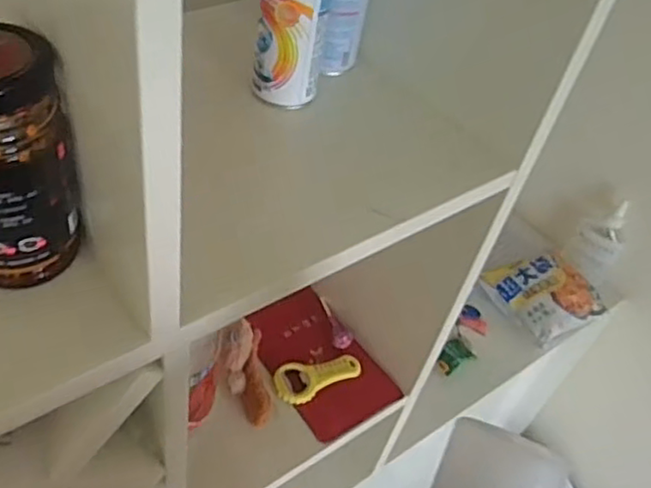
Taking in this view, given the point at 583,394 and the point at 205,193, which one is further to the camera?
the point at 583,394

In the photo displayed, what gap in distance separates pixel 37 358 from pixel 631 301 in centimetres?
101.8

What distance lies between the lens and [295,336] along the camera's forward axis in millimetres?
745

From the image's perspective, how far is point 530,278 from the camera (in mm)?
1078

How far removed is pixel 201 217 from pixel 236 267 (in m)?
0.056

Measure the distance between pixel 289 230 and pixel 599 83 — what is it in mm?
572

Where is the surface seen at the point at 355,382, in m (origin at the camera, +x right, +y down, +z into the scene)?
(0.031, 0.151, 0.725)

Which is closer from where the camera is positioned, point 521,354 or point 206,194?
point 206,194

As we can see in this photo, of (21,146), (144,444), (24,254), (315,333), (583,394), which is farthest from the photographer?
(583,394)

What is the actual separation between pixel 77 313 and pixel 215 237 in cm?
13.7

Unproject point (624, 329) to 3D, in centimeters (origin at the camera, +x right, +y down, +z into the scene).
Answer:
(53.2, 15.2, 125.1)

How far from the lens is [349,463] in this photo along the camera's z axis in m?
0.812

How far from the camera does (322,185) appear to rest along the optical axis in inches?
22.83

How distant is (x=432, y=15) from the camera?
0.518 meters

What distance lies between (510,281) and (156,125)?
2.989 feet

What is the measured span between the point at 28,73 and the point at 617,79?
32.95 inches

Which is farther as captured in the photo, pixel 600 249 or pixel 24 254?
pixel 600 249

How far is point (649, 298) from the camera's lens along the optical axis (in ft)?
3.879

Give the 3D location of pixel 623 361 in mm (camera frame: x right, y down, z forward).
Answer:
(548, 217, 1298)

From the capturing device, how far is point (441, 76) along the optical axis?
1.741ft

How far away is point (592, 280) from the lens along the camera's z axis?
1183 mm

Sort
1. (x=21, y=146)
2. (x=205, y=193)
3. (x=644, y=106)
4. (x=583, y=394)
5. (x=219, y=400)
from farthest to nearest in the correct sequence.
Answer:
1. (x=583, y=394)
2. (x=644, y=106)
3. (x=219, y=400)
4. (x=205, y=193)
5. (x=21, y=146)

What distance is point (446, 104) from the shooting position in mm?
533
